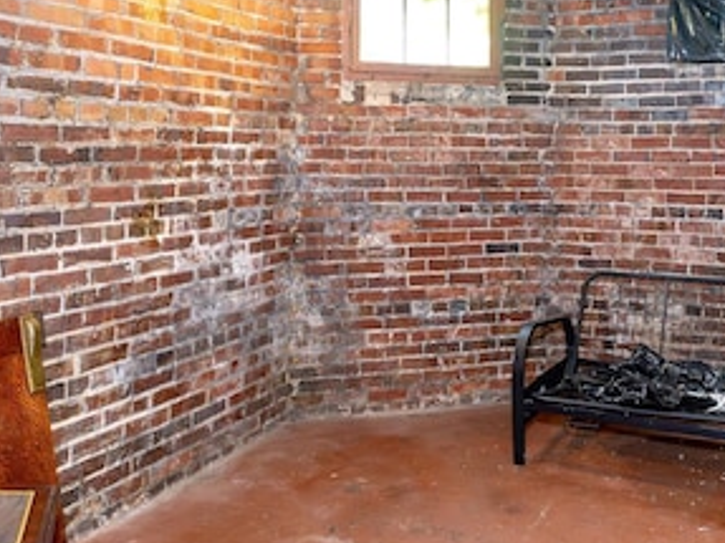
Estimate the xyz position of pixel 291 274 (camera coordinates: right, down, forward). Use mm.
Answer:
(-338, -6, 3994)

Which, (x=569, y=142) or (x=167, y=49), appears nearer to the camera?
(x=167, y=49)

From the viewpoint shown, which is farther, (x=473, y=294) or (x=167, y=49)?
(x=473, y=294)

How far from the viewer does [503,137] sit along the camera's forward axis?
152 inches

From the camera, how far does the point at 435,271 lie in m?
3.96

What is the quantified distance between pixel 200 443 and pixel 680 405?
2162mm

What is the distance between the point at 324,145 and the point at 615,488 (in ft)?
7.38

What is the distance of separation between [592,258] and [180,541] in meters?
2.36

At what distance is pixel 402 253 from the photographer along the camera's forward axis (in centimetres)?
395

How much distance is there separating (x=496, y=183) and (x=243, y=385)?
1662 millimetres

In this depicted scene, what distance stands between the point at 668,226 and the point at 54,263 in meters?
2.84

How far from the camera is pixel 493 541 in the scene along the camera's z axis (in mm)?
2732

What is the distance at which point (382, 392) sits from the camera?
4079mm

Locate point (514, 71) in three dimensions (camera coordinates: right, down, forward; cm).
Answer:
(86, -113, 383)

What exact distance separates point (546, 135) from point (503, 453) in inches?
68.2

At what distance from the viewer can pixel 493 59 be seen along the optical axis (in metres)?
3.82

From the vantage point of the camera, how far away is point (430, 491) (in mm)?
3151

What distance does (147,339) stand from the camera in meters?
3.25

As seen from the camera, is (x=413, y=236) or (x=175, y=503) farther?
(x=413, y=236)

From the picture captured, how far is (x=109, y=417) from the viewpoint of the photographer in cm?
314

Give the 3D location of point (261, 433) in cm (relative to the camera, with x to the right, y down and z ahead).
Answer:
(-46, 80, 395)
